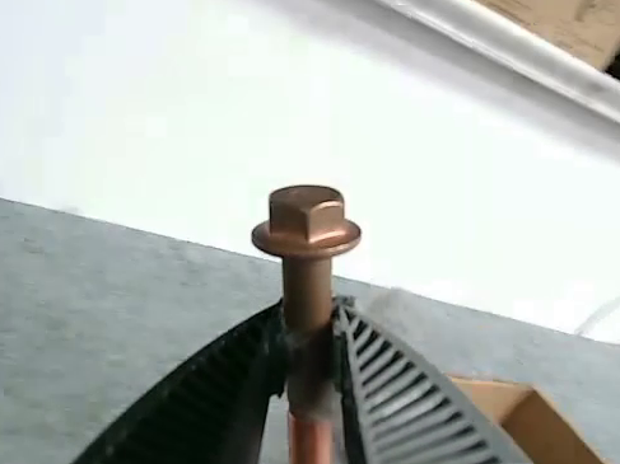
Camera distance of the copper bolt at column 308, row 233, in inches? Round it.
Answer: The copper bolt at column 308, row 233 sits about 4 in away.
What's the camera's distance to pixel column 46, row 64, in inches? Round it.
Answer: I'd say 15 in.
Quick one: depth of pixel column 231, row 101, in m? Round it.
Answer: About 0.43 m.
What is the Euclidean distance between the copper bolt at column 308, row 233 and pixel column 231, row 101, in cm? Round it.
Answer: approx 35 cm
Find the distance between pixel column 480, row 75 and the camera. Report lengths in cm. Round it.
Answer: I'd estimate 48 cm.
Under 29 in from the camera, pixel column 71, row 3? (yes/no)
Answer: yes
